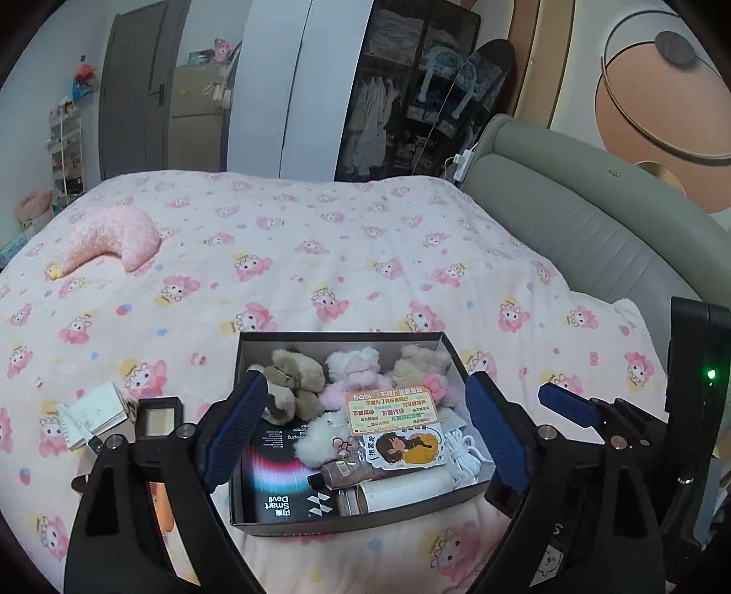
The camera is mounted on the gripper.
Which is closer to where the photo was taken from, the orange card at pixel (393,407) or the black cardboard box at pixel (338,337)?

It looks like the orange card is nearer.

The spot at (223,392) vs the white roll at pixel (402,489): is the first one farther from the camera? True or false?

True

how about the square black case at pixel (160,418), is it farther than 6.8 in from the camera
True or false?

True

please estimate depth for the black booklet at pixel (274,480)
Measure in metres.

I'd say 0.25 m.

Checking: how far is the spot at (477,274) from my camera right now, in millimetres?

Its depth is about 606 mm.

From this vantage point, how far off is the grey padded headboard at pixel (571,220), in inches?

About 29 in.

